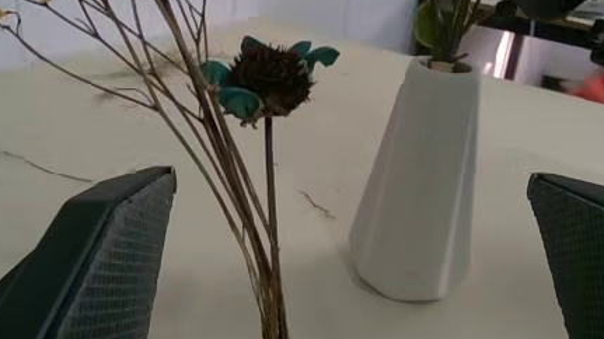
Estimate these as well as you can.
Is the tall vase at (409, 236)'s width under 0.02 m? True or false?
False
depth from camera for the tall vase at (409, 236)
I'd say 31.7 cm.
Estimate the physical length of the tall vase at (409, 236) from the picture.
14.3 cm.
